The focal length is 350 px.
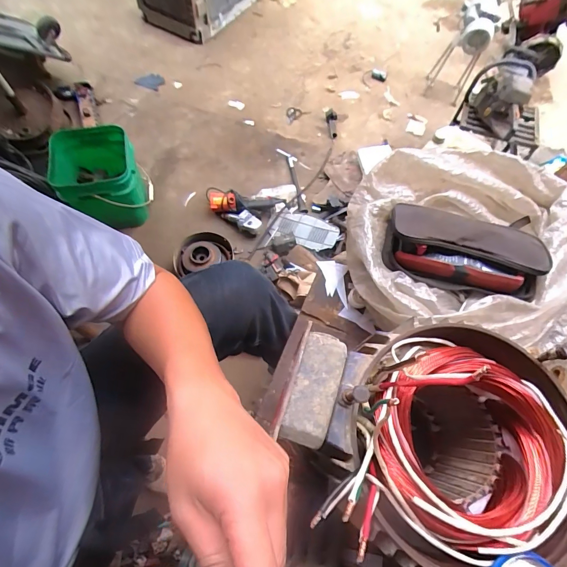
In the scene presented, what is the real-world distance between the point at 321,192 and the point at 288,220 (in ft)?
0.746

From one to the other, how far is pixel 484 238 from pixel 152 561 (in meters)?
1.359

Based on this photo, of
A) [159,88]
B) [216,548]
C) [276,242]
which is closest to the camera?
[216,548]

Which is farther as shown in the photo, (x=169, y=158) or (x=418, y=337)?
(x=169, y=158)

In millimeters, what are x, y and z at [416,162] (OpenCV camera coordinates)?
(229, -209, 600)

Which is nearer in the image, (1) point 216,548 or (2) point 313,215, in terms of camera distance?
(1) point 216,548

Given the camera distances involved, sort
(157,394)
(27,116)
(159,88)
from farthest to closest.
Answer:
(159,88) > (27,116) > (157,394)

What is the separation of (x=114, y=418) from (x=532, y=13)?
279.2 cm

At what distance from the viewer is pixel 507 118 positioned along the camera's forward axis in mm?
1478

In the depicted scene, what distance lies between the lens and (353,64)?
7.489ft

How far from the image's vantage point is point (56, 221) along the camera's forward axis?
293 millimetres

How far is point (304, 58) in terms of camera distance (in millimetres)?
2463

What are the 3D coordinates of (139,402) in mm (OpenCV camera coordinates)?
(-233, 192, 561)

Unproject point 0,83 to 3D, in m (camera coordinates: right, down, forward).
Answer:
(-1.404, -0.993, 1.718)

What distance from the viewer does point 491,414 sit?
381mm

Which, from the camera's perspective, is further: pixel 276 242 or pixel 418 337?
pixel 276 242

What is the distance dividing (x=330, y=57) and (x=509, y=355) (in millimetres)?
2675

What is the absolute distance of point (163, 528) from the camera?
1.187 metres

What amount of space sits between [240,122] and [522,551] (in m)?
2.198

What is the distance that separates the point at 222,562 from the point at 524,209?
682mm

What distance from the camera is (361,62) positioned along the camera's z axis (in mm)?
2294

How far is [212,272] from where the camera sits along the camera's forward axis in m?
0.480

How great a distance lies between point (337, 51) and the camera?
7.916 ft
